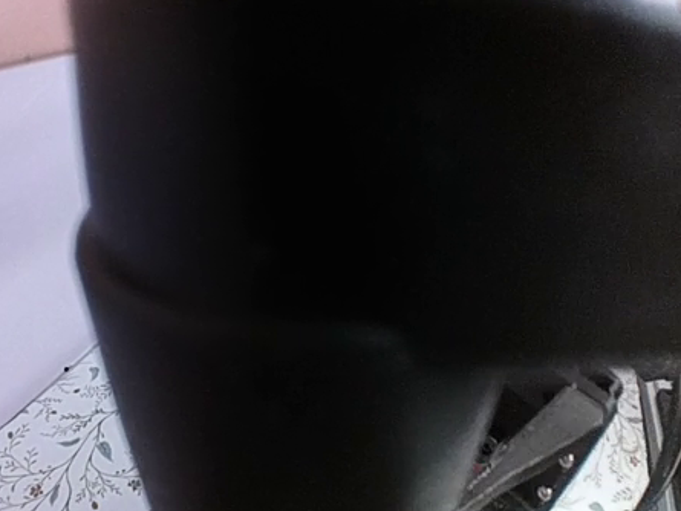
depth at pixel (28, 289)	534 mm.
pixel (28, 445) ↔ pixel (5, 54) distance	427 mm.
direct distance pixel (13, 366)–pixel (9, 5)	409 mm.
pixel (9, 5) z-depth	420 mm.
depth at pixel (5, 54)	433 mm.
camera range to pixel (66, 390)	565 mm.
